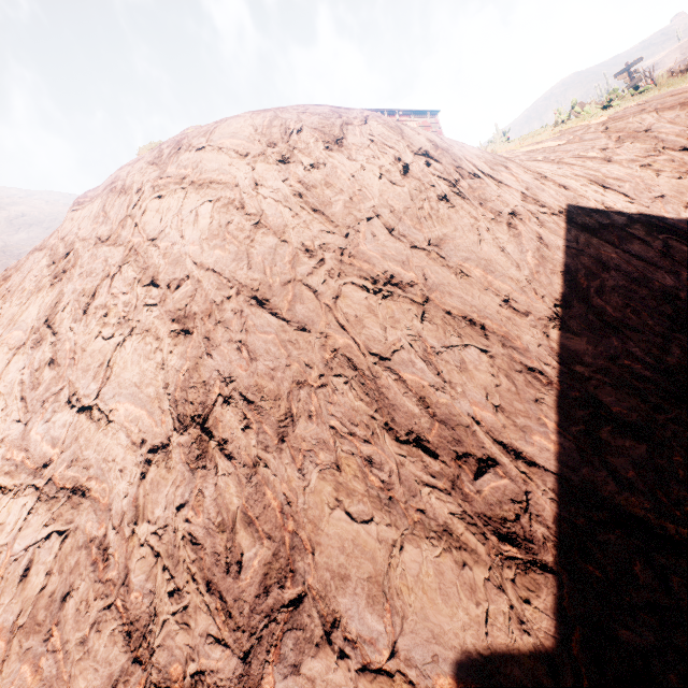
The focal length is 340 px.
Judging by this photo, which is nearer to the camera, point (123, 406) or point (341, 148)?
point (123, 406)

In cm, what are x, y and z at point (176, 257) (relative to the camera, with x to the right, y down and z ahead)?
(-229, -119, 471)

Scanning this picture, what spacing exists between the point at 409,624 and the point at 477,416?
163 centimetres

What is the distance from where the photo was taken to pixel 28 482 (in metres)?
3.45

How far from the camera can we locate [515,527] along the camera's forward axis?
253 centimetres

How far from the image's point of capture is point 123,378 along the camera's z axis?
3.88 m

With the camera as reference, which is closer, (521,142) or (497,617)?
(497,617)

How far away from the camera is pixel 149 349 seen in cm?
401

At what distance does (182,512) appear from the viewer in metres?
2.90

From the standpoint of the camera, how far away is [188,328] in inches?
158

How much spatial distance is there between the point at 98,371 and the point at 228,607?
3.05 m

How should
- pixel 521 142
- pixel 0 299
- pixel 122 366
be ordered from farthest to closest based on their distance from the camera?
pixel 521 142, pixel 0 299, pixel 122 366

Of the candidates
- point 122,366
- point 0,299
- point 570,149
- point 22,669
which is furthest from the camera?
point 0,299

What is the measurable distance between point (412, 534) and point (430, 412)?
1.01 meters

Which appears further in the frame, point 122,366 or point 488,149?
point 488,149

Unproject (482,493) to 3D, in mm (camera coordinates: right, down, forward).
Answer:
(1082, 1174, 2693)

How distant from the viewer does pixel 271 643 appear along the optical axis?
2.26 metres

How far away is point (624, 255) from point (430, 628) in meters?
4.66

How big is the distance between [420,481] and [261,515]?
1.30m

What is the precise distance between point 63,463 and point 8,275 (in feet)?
22.8

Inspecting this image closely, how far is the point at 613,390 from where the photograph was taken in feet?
10.6

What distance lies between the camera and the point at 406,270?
4062mm

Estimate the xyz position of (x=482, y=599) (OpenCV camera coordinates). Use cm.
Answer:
(92, 170, 229)
